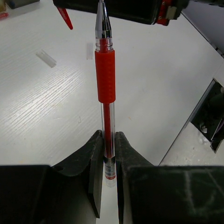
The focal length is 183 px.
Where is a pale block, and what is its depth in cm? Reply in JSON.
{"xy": [46, 58], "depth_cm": 38.6}
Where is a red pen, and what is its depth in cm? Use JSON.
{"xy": [105, 75], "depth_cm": 10.1}
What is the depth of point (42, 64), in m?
0.379
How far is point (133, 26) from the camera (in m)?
0.520
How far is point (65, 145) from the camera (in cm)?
34.6
